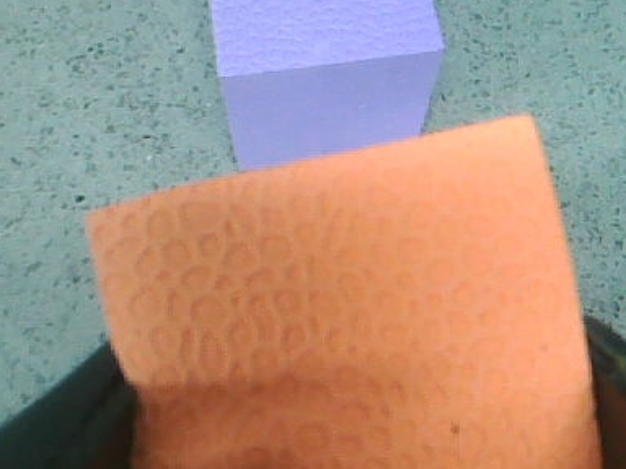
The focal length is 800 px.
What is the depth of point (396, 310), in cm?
9.5
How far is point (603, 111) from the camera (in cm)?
27.5
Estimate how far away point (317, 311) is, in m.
0.094
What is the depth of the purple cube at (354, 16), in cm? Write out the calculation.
Actual size ≈ 5.9 cm
Edges: (214, 34), (434, 7)
Apparent size = √((434 − 214)² + (34 − 7)²) = 222 px
Distance = focal length × actual size ÷ apparent size = 800 × 5.9 ÷ 222 = 21.3 cm
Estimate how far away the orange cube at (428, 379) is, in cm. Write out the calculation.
Actual size ≈ 5.3 cm
Edges: (139, 417), (589, 358)
Apparent size = √((589 − 139)² + (417 − 358)²) = 454 px
Distance = focal length × actual size ÷ apparent size = 800 × 5.3 ÷ 454 = 9.3 cm
